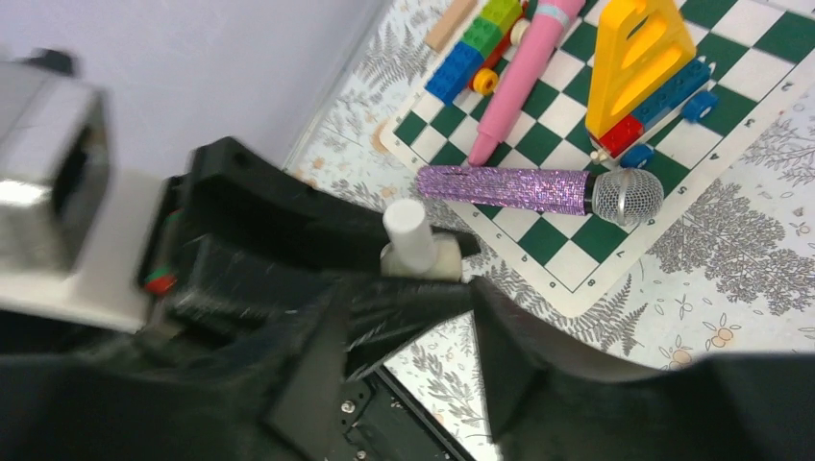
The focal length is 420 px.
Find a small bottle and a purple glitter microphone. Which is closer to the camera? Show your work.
Small bottle: at (420, 254), depth ≈ 16.5 cm
Purple glitter microphone: at (621, 194), depth ≈ 33.9 cm
Depths: 16.5 < 33.9
Closer to the camera: small bottle
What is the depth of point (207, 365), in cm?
7.4
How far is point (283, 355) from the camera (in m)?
0.09
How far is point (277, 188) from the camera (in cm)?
16.4
